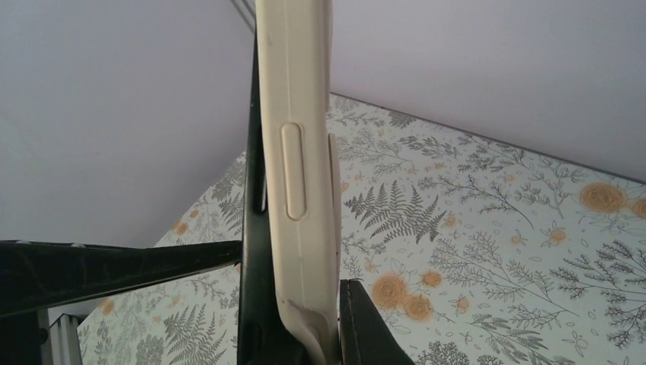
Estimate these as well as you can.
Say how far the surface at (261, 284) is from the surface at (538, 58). 37.9 cm.
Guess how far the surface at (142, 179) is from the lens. 68.3 cm.
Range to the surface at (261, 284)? 7.1 cm.
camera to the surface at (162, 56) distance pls 61.8 cm.
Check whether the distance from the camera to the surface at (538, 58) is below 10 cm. No.
